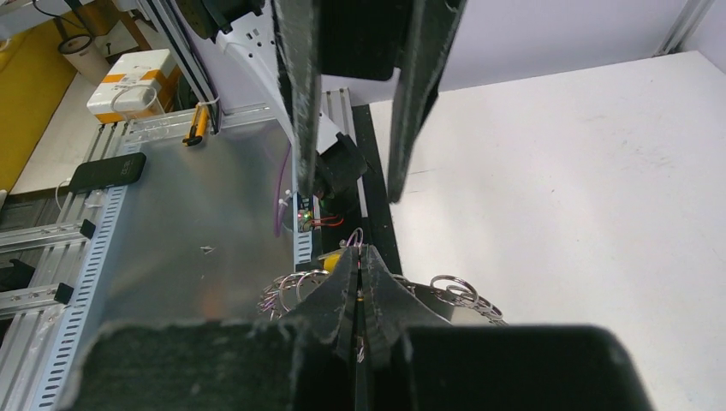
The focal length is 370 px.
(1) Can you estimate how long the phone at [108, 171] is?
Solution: It's 157 mm long.
